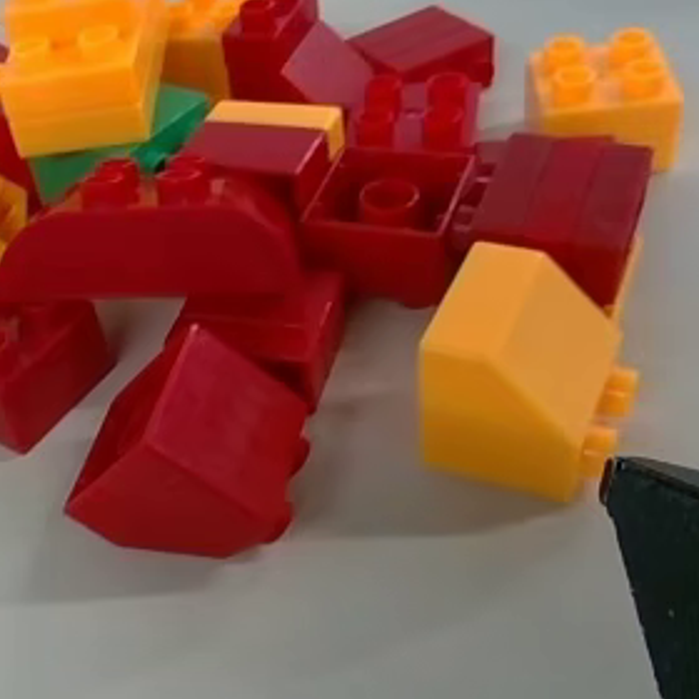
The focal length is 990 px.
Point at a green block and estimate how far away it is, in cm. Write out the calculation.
Location: (51, 173)
Edge pixels: (42, 192), (207, 100)
Apparent size = sqrt((207 - 42)^2 + (192 - 100)^2) = 189 px
True size ≈ 4.6 cm
Depth = focal length * true size / apparent size = 990 * 4.6 / 189 = 24.1 cm
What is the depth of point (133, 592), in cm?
16.8
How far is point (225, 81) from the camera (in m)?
0.254
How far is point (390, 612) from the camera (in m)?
0.155
